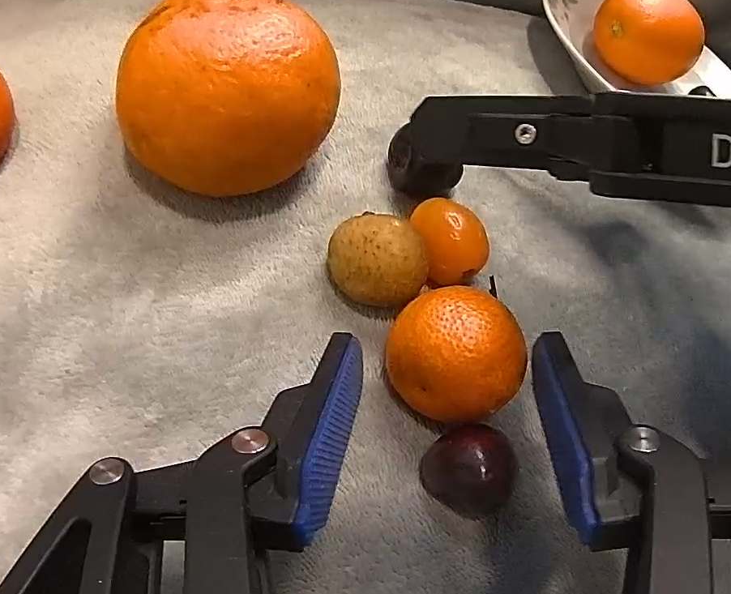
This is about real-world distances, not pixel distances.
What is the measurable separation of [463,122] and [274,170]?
55mm

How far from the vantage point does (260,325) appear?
0.138m

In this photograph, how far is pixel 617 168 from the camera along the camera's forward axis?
0.089 m

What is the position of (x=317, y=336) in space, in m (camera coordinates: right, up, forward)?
(-0.014, -0.011, 0.141)

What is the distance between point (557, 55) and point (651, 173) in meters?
0.207

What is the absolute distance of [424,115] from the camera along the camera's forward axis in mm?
129

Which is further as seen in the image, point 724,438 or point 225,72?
point 724,438

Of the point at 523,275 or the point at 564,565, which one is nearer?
the point at 564,565

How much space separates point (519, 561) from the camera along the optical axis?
11.8 cm

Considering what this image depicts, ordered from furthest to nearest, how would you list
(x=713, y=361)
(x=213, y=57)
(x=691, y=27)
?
1. (x=691, y=27)
2. (x=713, y=361)
3. (x=213, y=57)

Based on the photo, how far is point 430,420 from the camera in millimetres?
136

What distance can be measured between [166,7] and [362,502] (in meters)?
0.147

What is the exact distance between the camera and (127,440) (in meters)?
0.113

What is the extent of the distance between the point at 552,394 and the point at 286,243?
0.092m

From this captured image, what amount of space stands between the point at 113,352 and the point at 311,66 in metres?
0.096

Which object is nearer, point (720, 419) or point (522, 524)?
point (522, 524)

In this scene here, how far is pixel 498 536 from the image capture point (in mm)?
121

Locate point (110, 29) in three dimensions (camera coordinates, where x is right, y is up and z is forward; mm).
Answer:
(-117, 108, 174)

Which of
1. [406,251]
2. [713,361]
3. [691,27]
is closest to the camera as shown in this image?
[406,251]

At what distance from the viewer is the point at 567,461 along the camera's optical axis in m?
0.081

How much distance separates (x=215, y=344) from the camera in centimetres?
13.2

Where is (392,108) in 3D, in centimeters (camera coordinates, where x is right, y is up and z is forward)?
(1.0, 7.6, 19.2)

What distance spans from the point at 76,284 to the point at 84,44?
113 millimetres
